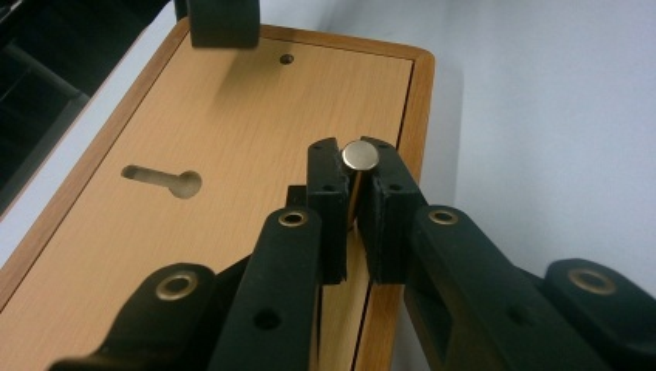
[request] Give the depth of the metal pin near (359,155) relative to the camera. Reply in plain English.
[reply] The distance between the lens and the metal pin near (359,155) is 9.5 cm.
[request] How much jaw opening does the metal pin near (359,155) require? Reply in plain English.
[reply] The estimated width of the metal pin near (359,155) is 1.0 cm.
